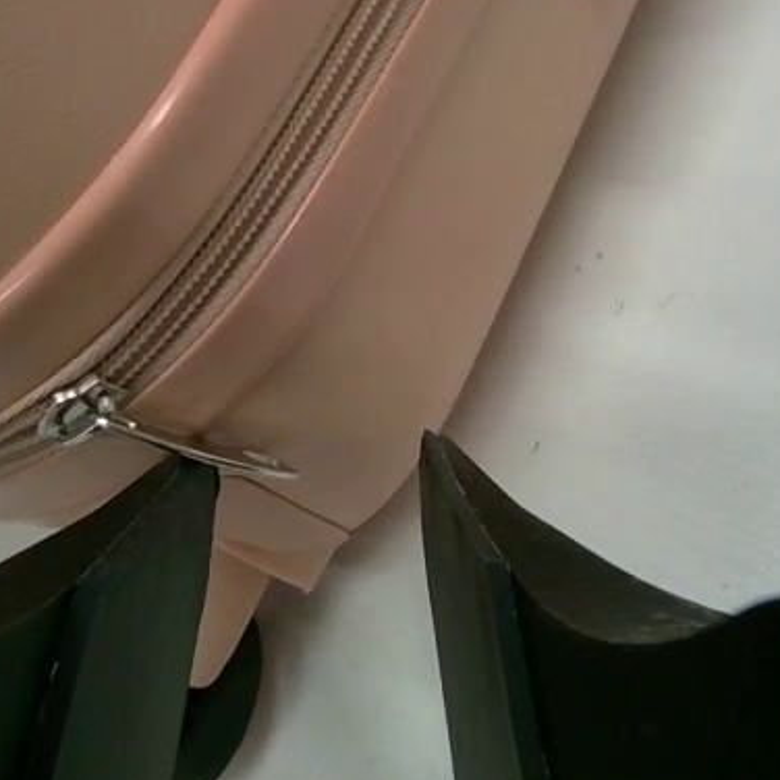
quick one: in the image, would the wheel at (220, 710) go down or up to get to the luggage at (96, 160)? -> up
Is the gap between the gripper fingertips and the zipper at (77, 405) at most 21 millimeters, measured in a straight line? (Y/N) -> N
would the wheel at (220, 710) travel farther from the camera or closer to it on its way to the zipper at (77, 405)? -> closer
In image coordinates, is the end effector's position left of the wheel at (220, 710)? (Y/N) -> N
